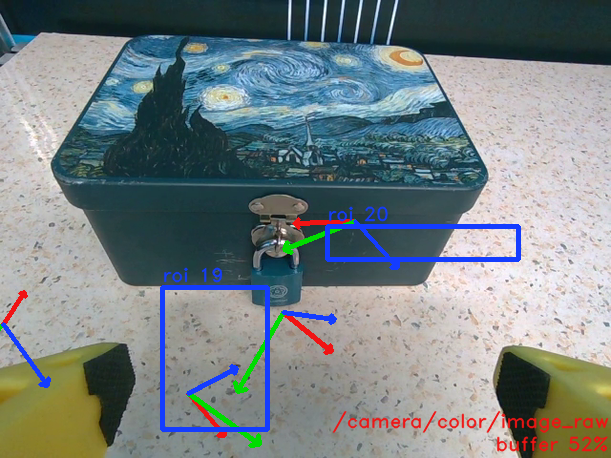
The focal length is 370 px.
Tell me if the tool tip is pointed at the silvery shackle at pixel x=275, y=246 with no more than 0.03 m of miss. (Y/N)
Y.
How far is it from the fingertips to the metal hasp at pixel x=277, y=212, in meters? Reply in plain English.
Approximately 0.070 m.
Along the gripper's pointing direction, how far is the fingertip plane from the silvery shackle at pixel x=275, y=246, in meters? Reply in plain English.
0.073 m from the fingertips.
